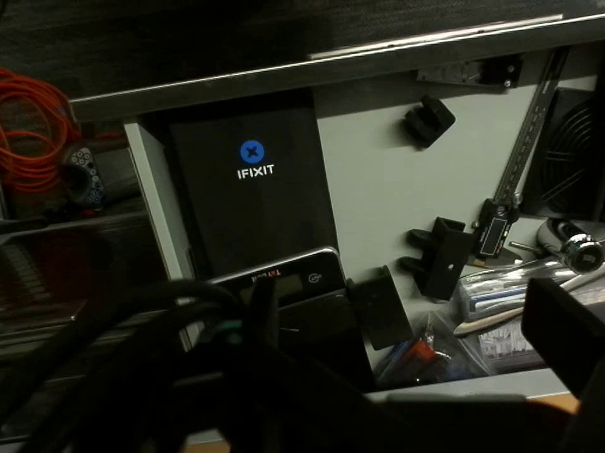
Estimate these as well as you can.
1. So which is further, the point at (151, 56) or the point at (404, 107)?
The point at (151, 56)
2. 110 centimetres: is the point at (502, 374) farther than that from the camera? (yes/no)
No
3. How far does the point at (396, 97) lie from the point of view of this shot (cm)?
42.9 centimetres
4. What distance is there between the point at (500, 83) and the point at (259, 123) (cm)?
21.9 centimetres
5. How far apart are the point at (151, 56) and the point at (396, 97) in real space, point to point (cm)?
92.1 centimetres
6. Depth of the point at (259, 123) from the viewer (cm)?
40.4 centimetres
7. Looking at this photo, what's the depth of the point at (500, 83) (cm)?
41.3 centimetres
